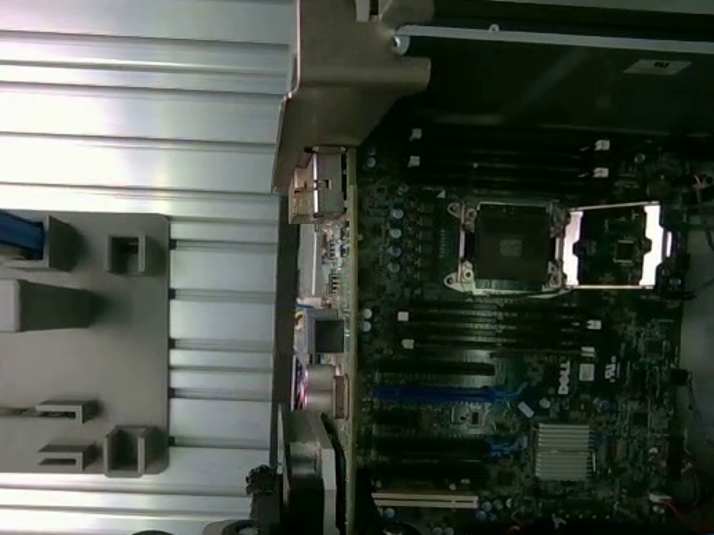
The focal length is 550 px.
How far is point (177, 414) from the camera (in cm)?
44.3
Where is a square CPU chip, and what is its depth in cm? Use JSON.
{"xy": [511, 234], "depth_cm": 42.0}
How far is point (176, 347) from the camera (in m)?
0.441
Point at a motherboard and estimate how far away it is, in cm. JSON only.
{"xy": [521, 267], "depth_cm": 42.1}
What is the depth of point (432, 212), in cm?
41.8
